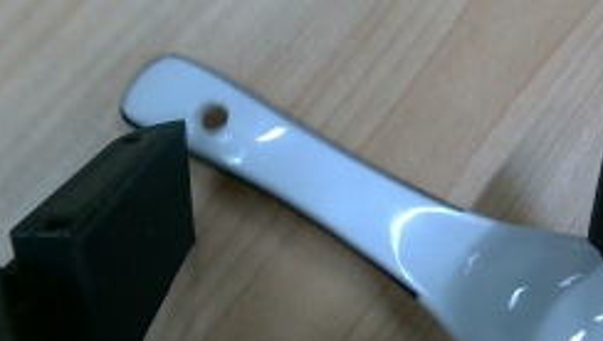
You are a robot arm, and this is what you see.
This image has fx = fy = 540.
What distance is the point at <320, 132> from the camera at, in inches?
4.5
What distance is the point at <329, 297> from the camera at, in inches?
4.3
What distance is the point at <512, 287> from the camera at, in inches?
3.5
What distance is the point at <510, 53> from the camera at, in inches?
4.6
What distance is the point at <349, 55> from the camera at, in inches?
4.6
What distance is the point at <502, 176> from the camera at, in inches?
4.5
